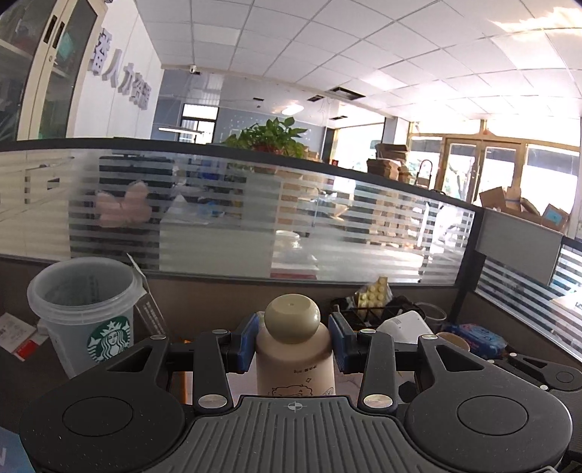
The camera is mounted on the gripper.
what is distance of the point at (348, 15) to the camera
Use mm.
1977

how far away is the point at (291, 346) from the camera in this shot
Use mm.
116

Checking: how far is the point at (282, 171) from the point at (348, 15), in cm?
252.3

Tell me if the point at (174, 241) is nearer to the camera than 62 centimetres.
Yes.

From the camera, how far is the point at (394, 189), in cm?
52.8

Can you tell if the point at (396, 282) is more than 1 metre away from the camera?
No.

